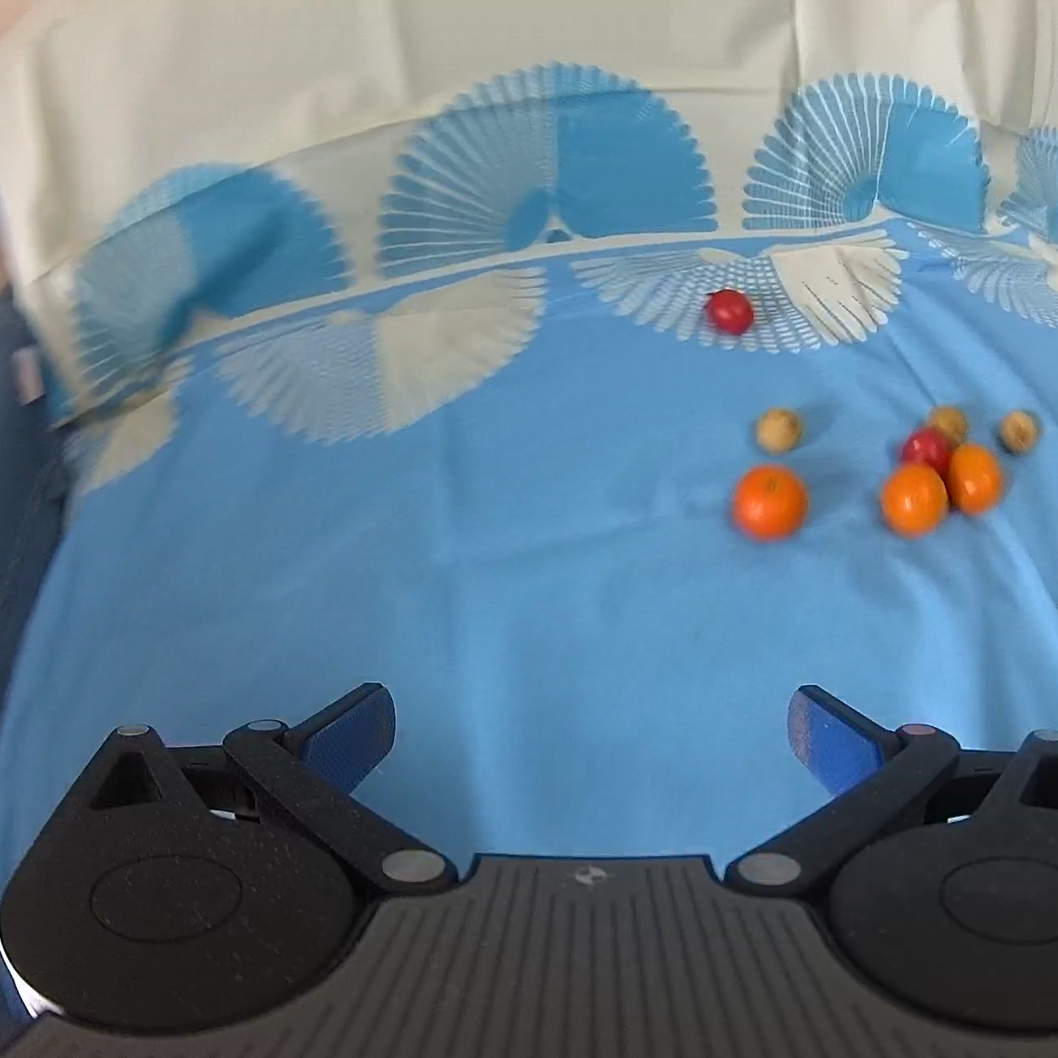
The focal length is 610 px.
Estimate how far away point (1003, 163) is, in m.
0.396
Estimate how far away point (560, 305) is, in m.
0.412
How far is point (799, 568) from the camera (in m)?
0.288
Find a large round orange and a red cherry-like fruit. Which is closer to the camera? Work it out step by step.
Large round orange: at (767, 509), depth ~ 28.4 cm
Red cherry-like fruit: at (732, 313), depth ~ 37.2 cm
Comparison: 28.4 < 37.2
Closer to the camera: large round orange
